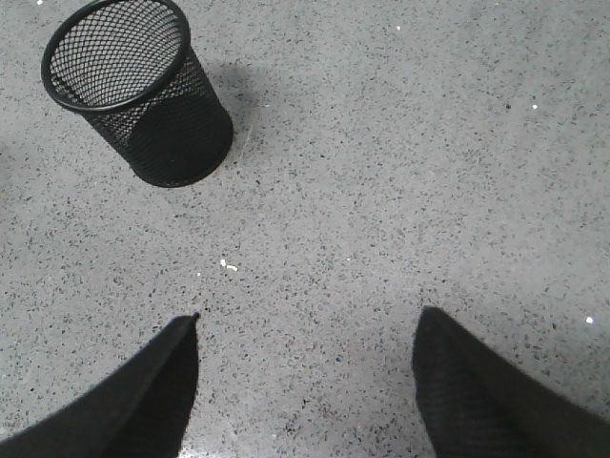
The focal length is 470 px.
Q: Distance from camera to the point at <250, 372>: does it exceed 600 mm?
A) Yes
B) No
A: B)
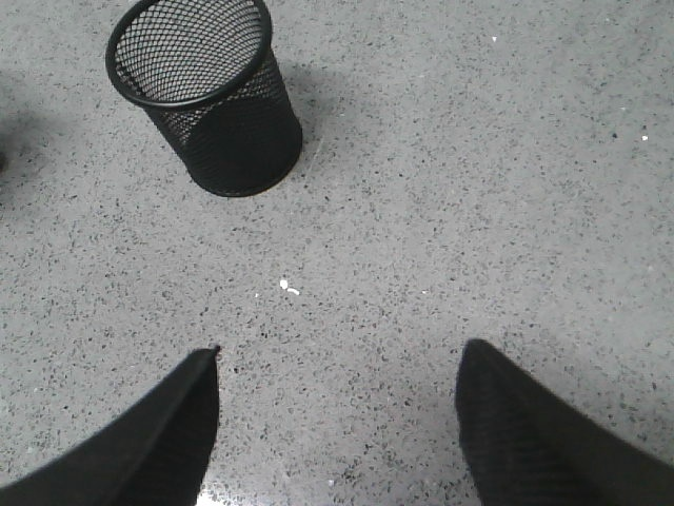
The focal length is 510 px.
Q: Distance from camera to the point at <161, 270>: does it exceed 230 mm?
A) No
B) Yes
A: B)
